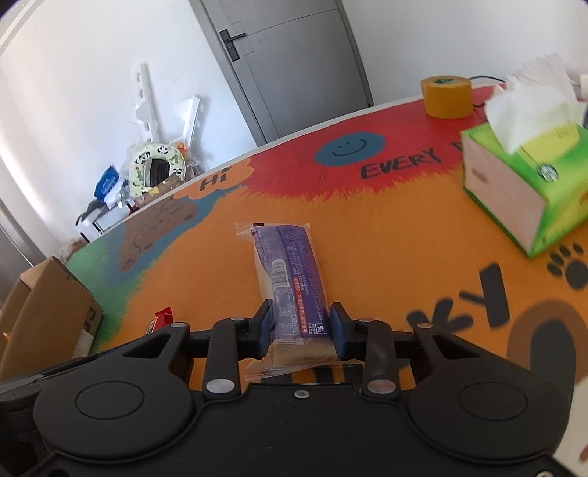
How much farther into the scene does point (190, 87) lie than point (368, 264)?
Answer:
1263 mm
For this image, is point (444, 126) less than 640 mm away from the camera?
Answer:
Yes
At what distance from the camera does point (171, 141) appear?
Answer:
1638 mm
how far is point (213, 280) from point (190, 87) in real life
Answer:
1718 mm
